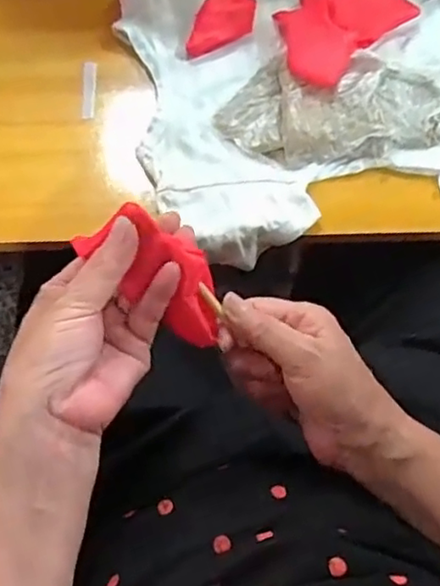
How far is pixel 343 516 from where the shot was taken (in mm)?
354

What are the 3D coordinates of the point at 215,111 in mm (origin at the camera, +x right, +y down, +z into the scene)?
(-3, -149, 508)

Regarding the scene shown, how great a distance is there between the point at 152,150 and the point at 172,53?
0.355ft

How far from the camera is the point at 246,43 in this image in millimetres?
539

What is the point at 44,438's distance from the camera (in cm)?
31.5

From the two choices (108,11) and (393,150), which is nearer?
(393,150)

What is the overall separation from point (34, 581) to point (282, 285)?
0.281 m

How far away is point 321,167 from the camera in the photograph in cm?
48.7

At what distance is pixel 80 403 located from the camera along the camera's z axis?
1.056 feet

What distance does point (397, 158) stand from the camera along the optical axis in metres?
0.498

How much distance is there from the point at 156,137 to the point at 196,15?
0.139m

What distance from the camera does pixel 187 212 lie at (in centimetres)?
46.6

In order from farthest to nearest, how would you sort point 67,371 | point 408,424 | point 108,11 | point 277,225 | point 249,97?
1. point 108,11
2. point 249,97
3. point 277,225
4. point 408,424
5. point 67,371

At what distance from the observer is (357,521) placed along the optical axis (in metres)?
0.351

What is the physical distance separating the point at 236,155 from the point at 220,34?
12.3 centimetres

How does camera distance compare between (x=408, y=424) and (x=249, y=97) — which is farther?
(x=249, y=97)

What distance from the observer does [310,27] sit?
0.521 m

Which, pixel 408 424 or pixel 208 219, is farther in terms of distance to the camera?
pixel 208 219

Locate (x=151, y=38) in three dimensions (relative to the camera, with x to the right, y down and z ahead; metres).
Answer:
(-0.059, -0.220, 0.536)

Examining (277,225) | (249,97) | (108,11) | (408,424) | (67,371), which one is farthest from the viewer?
(108,11)

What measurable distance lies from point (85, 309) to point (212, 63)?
29.2 cm

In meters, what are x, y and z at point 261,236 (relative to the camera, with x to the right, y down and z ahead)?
(0.031, -0.043, 0.466)

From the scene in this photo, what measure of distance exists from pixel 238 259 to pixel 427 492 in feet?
0.705
